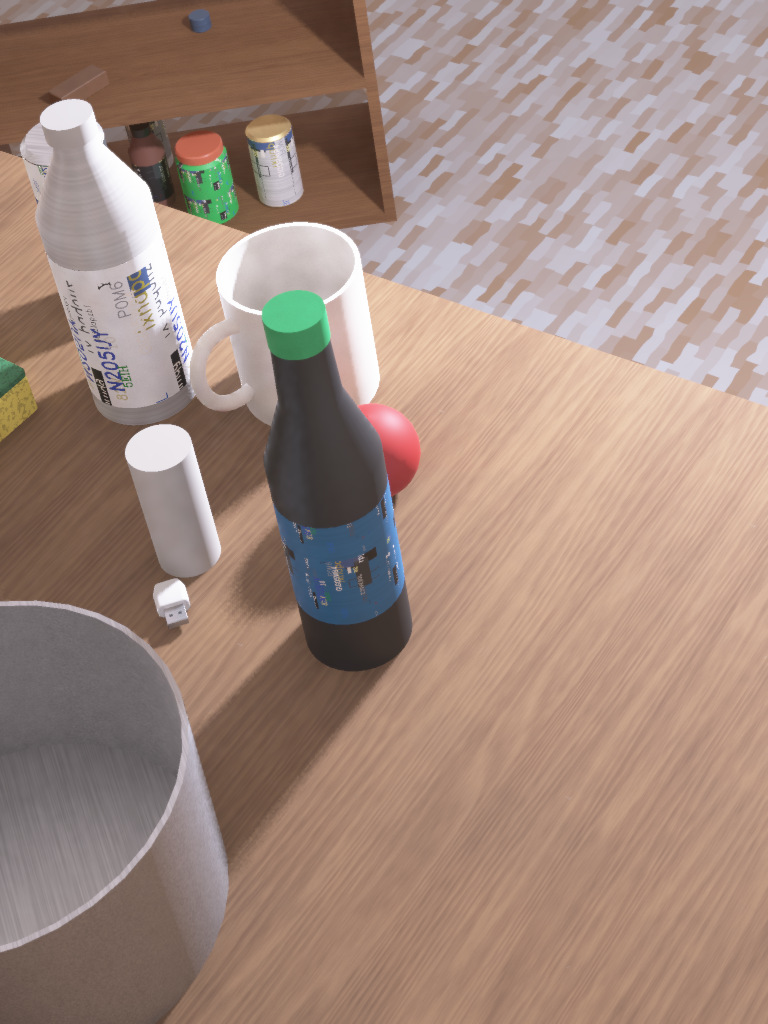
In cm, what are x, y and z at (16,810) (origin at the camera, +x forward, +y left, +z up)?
(94.0, 19.1, -15.5)

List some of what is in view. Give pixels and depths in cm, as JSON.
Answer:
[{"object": "mug", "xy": [269, 276], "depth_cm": 112.9}, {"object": "bottle", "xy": [112, 273], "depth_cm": 105.2}]

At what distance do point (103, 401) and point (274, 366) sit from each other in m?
0.309

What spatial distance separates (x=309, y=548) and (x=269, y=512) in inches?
6.43

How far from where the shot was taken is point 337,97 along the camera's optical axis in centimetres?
284.6

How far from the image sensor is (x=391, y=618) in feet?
3.161

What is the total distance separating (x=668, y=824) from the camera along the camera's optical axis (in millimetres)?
891

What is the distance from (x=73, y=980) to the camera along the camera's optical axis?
789 millimetres

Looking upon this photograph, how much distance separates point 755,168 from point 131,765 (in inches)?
73.95

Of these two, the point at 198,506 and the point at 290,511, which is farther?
the point at 198,506

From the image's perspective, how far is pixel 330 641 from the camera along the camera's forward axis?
0.966 m

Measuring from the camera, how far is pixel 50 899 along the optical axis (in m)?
0.900

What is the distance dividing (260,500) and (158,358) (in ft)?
0.367

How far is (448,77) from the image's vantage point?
112.05 inches

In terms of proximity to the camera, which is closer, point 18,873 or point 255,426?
point 18,873

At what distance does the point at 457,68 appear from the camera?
2860 mm

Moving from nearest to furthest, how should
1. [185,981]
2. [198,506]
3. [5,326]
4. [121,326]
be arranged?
[185,981], [198,506], [121,326], [5,326]

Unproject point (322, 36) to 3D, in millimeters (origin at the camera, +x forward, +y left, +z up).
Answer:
(2520, 86, 664)
